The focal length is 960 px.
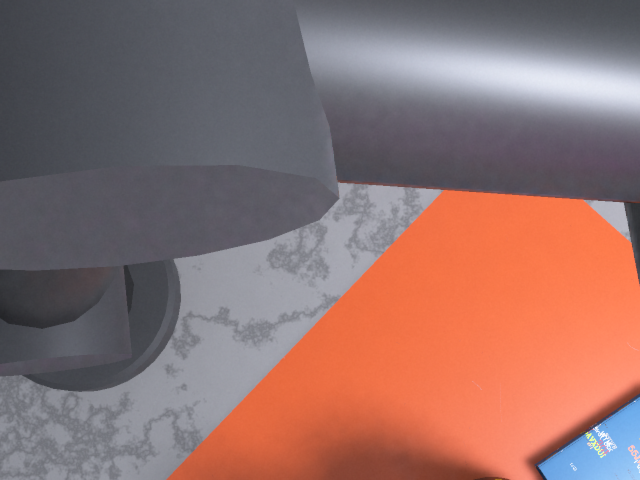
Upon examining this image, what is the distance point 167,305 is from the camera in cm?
66.3

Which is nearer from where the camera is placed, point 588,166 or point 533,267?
point 588,166

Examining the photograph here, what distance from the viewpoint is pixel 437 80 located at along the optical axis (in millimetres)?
225

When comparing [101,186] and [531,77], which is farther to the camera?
[531,77]

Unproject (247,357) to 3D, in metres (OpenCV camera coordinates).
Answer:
(-0.052, 0.085, 0.691)

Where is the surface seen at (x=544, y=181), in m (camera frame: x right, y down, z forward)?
(0.061, -0.016, 0.261)

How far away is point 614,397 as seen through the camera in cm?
68.4

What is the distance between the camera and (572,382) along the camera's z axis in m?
0.686

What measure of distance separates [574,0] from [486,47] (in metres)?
0.028

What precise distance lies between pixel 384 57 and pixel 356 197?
49.3cm

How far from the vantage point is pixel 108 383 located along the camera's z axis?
65.7cm

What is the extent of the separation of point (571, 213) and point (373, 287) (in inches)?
6.16

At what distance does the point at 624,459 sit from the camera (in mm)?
662

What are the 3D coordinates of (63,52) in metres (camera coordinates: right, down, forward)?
(-0.047, -0.034, 0.176)

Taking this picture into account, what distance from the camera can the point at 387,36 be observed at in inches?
8.57

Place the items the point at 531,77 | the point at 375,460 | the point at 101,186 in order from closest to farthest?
the point at 101,186, the point at 531,77, the point at 375,460

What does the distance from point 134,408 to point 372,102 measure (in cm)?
50.7

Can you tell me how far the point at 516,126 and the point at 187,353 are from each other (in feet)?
1.600

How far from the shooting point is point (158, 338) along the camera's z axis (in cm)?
66.1

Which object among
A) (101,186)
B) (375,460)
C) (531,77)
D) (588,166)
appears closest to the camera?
(101,186)

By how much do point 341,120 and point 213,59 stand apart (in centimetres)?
4.8

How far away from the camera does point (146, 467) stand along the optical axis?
67.8 centimetres
